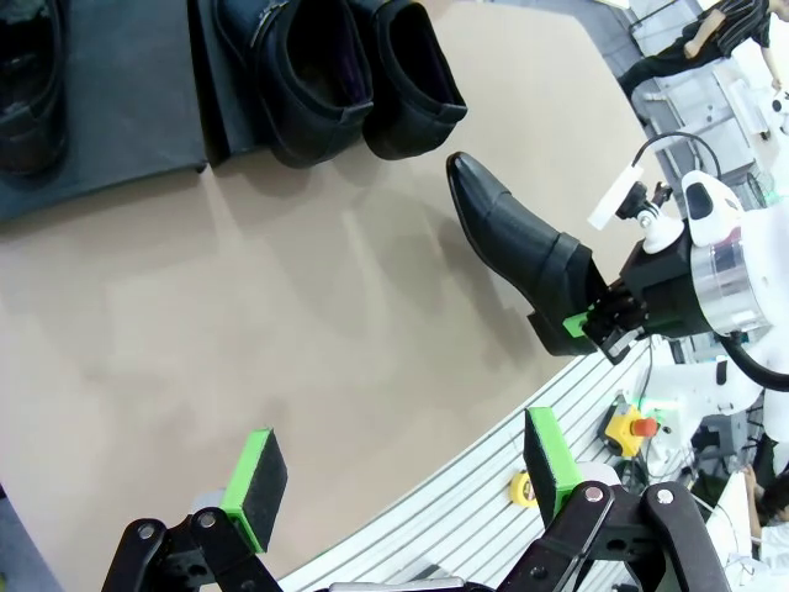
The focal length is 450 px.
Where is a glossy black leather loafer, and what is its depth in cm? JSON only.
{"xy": [544, 262], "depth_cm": 44.6}
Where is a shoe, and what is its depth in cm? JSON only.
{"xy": [421, 105], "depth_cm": 34.2}
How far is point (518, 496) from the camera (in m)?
0.648
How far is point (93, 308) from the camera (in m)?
0.328
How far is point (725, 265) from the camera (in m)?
0.264
